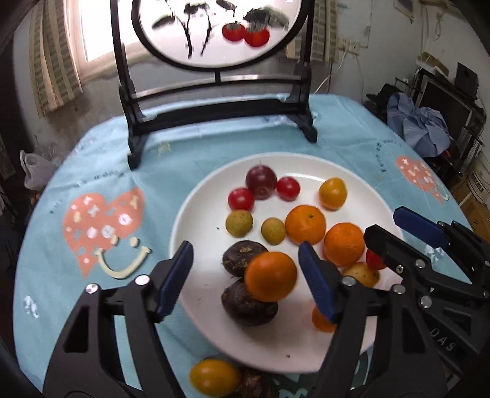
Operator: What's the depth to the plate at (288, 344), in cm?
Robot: Close to 11.9 cm.
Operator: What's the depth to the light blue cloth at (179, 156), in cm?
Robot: Close to 30.0 cm.
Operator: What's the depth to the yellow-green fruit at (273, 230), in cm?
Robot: Close to 18.3 cm.
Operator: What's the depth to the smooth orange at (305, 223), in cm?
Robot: Close to 17.6 cm.
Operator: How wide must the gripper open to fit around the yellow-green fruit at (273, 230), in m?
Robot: roughly 0.028 m
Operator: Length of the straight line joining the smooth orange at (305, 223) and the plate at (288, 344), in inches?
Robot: It comes to 4.6 in.
